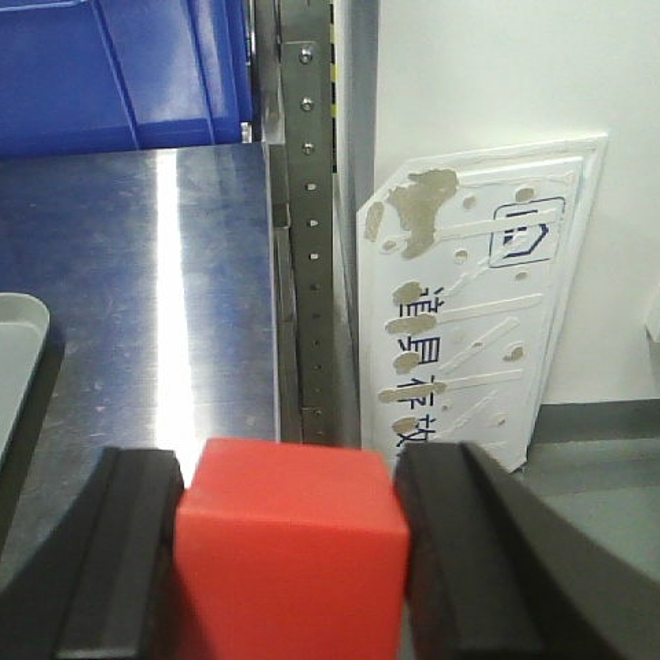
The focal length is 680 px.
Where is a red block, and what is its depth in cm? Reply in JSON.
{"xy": [290, 524], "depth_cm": 9.6}
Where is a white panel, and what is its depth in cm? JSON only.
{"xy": [475, 303], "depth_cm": 94.9}
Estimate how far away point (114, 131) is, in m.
0.581
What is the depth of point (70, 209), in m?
0.512
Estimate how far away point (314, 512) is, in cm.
9.9
